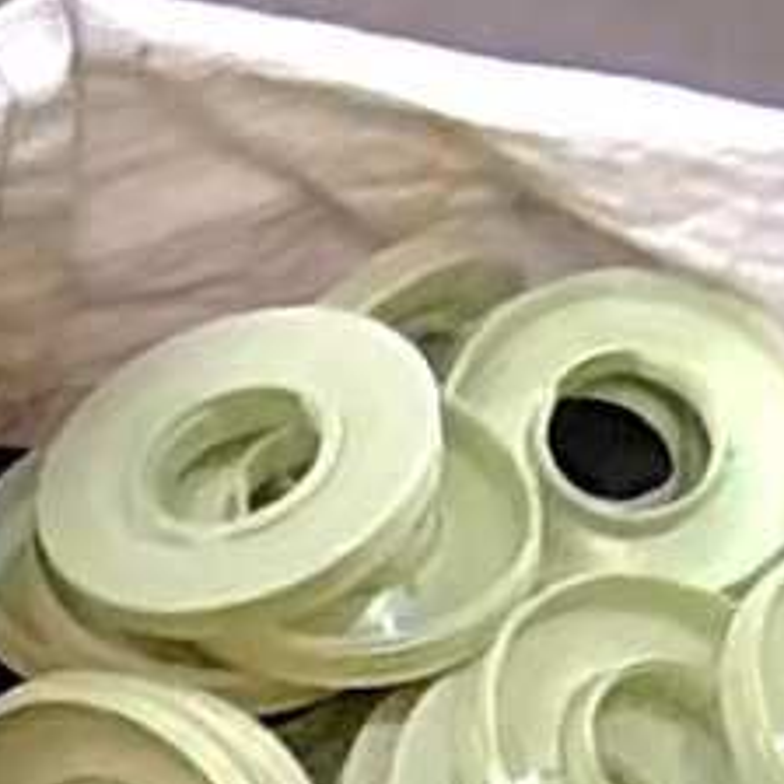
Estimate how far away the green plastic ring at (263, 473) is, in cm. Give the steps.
Edges: (38, 473), (440, 473)
True size ≈ 12.5 cm
Size in the image = 440 − 38 = 402 px
Focal length ≈ 2120 px
Depth = focal length × true size / size in the image = 2120 × 12.5 / 402 = 65.9 cm
